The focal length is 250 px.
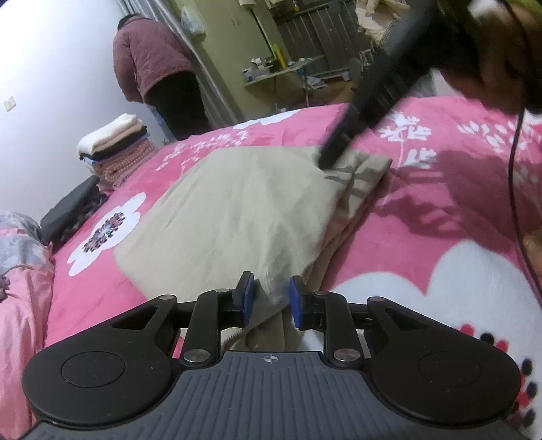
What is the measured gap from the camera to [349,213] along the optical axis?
201 millimetres

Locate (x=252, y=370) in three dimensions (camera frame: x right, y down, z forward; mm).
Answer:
(-5, 35, 54)

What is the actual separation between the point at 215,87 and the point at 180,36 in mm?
503

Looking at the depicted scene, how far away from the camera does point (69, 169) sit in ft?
4.231

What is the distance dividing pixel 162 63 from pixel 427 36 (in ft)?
4.763

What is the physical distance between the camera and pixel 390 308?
8.7 centimetres

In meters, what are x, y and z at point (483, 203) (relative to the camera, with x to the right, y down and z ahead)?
(0.180, -0.017, 0.160)

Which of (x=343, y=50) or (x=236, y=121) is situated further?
(x=343, y=50)

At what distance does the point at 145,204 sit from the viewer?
18.54 inches

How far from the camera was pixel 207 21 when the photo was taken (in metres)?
1.558

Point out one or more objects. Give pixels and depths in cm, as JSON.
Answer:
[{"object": "person", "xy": [155, 68], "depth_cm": 108.5}, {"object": "pink flowered bedspread", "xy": [440, 190], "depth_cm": 19.1}, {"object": "beige folded garment", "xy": [237, 217], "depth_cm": 22.5}]

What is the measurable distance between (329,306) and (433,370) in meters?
0.051

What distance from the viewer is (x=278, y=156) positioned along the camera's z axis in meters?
0.281

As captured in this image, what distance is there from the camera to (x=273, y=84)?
2.193 meters

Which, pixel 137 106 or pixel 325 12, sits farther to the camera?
pixel 325 12

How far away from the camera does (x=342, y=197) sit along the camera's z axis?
206mm

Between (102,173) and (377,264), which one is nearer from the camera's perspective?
(377,264)

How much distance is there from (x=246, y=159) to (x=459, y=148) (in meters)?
0.254
